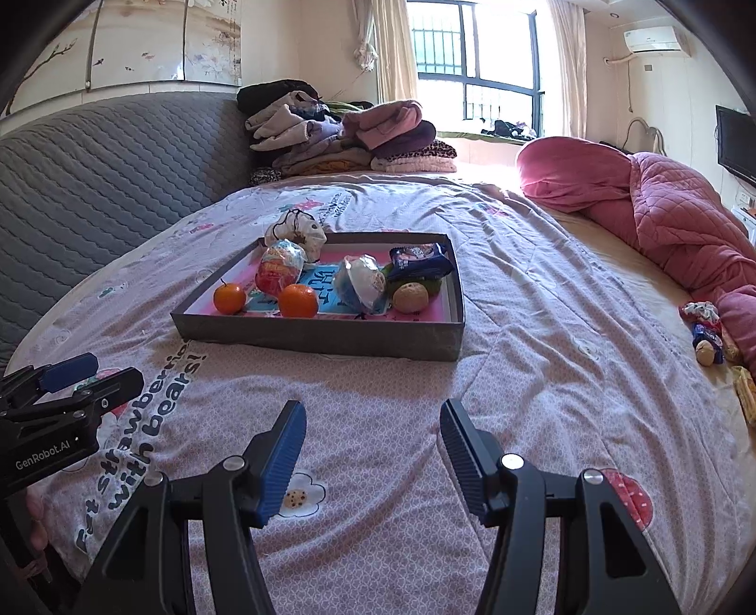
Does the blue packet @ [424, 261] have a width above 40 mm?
yes
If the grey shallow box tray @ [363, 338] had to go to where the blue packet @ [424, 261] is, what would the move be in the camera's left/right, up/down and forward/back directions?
right: 58 mm, up: 76 mm, forward: 46 mm
